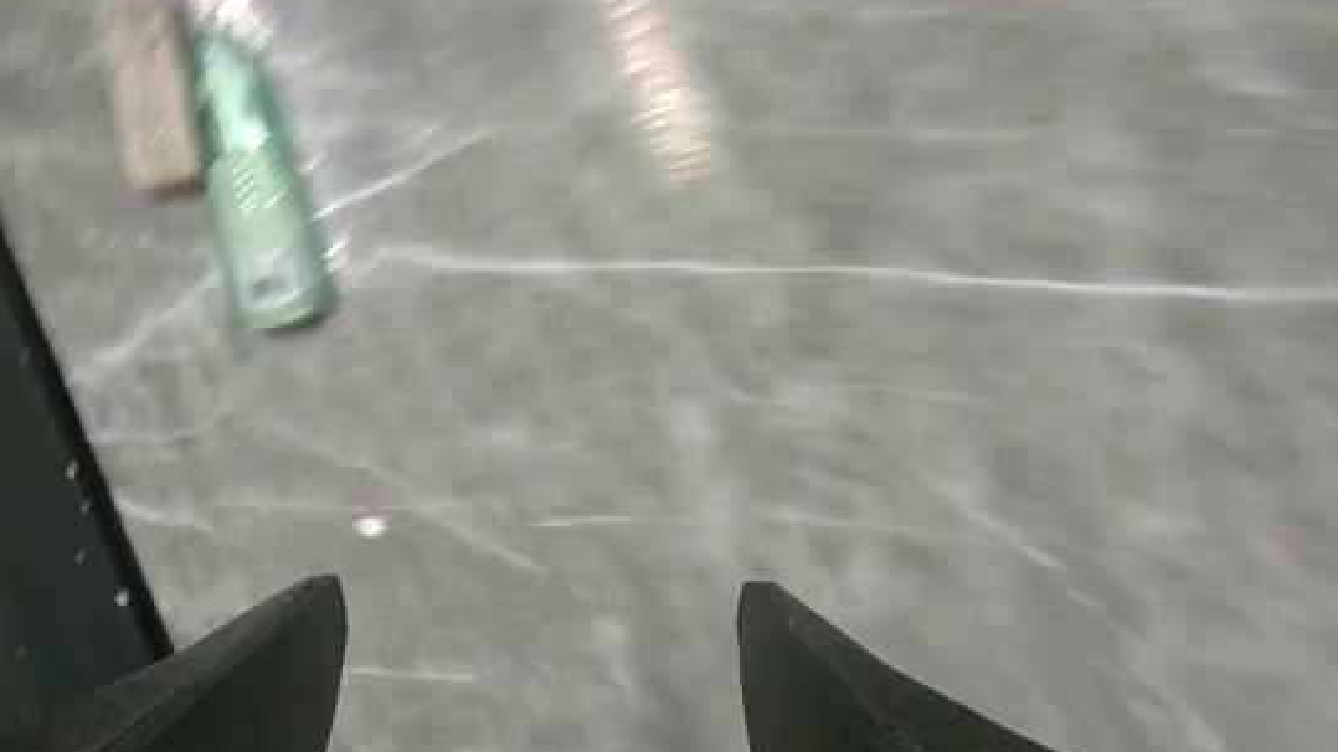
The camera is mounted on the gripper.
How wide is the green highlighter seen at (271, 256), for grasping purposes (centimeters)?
2.6 centimeters
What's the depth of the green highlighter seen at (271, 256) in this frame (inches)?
10.9 inches
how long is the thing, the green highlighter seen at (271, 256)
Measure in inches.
3.7 inches
